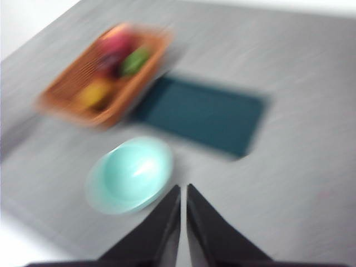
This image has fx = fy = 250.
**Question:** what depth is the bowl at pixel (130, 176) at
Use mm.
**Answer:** 460 millimeters

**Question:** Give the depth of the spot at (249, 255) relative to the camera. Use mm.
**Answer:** 68 millimeters

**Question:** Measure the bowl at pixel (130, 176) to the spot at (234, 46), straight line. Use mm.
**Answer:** 428 millimeters

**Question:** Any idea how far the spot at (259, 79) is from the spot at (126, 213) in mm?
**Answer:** 400 millimeters

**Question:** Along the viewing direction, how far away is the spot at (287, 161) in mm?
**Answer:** 443 millimeters

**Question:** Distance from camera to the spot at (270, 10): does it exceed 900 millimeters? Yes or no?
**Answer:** no

